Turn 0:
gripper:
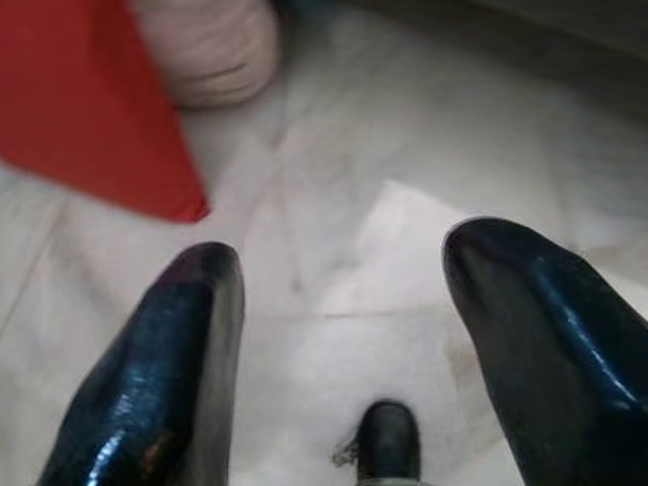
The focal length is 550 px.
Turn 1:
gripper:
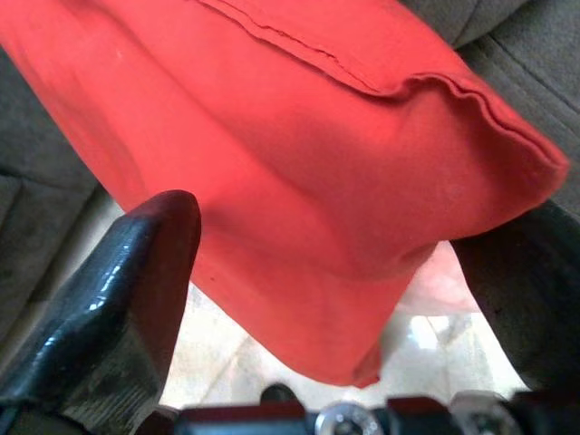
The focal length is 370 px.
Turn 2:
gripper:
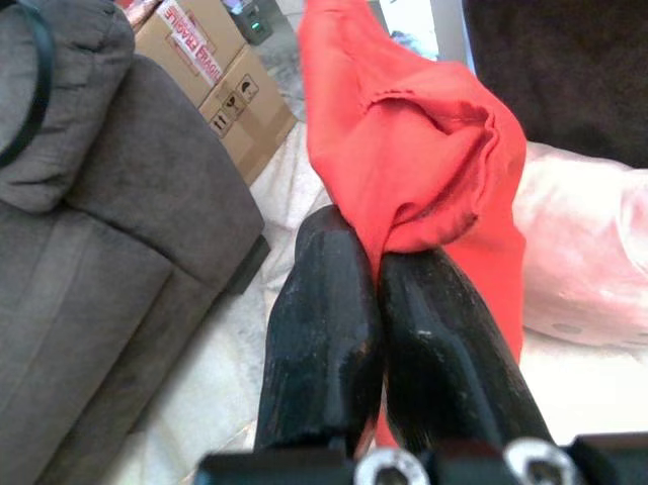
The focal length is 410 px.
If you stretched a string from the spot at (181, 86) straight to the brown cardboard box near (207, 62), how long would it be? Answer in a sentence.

The Euclidean distance from the spot at (181, 86) to the brown cardboard box near (207, 62) measures 7.9 cm.

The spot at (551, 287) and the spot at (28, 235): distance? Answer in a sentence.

The segment joining the spot at (551, 287) and the spot at (28, 235) has a length of 65.9 cm.

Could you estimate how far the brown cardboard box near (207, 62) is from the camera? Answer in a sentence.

The distance from the camera to the brown cardboard box near (207, 62) comes out to 85.6 cm.

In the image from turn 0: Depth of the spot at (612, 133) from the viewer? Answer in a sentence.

The z-distance from the camera to the spot at (612, 133) is 76.0 cm.

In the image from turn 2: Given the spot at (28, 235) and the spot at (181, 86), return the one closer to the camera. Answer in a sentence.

Between the spot at (28, 235) and the spot at (181, 86), the lens is nearest to the spot at (28, 235).

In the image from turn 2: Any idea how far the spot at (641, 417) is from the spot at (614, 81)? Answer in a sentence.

In the real scene, the spot at (641, 417) and the spot at (614, 81) are separated by 45.1 cm, point to point.

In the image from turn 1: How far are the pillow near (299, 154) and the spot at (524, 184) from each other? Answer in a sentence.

The pillow near (299, 154) and the spot at (524, 184) sit about 4.3 cm from each other.

